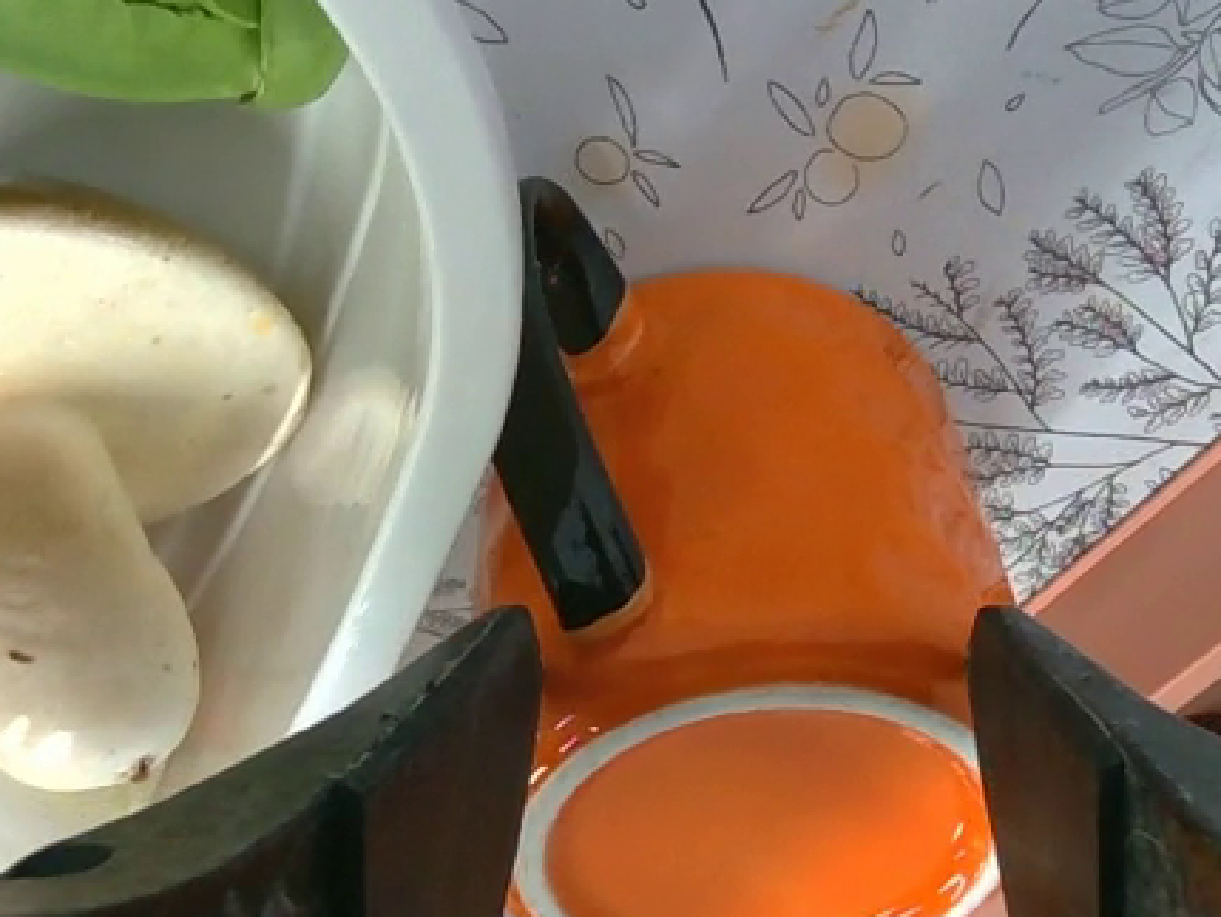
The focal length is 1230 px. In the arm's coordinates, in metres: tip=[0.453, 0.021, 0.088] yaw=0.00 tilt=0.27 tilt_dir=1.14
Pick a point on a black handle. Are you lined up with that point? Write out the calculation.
Black handle: pixel (549, 467)
Going straight down, the gripper lands at: (751, 618)
Error right in the picture: about -0.023 m
Error up in the picture: about 0.016 m
Picture right, in the arm's axes = (cos(yaw), sin(yaw)) = (cos(0.00), sin(0.00)) = (1.000, 0.000)
Picture up, in the arm's axes = (-sin(yaw), cos(yaw)) = (0.000, 1.000)
Move = error right * picture right + error up * picture up = -0.023 * (1.000, 0.000) + 0.016 * (0.000, 1.000) = (-0.023, 0.016) m
Goal = tip + move = (0.453, 0.021) + (-0.023, 0.016) = (0.430, 0.037) m
Length of the move = sqrt((-0.023)^2 + 0.016^2) = 0.028 m
Lined up (within 0.02 m)? 0.028 >= 0.02, so no
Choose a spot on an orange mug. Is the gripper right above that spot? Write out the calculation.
Orange mug: pixel (742, 552)
Going straight down, the gripper lands at: (751, 618)
Error right in the picture: about 0.000 m
Error up in the picture: about 0.004 m
Picture right, in the arm's axes = (cos(yaw), sin(yaw)) = (cos(0.00), sin(0.00)) = (1.000, 0.000)
Picture up, in the arm's axes = (-sin(yaw), cos(yaw)) = (0.000, 1.000)
Move = error right * picture right + error up * picture up = 0.000 * (1.000, 0.000) + 0.004 * (0.000, 1.000) = (0.000, 0.004) m
Goal = tip + move = (0.453, 0.021) + (0.000, 0.004) = (0.453, 0.025) m
Length of the move = sqrt(0.000^2 + 0.004^2) = 0.004 m
Lined up (within 0.02 m)? 0.004 < 0.02, so yes
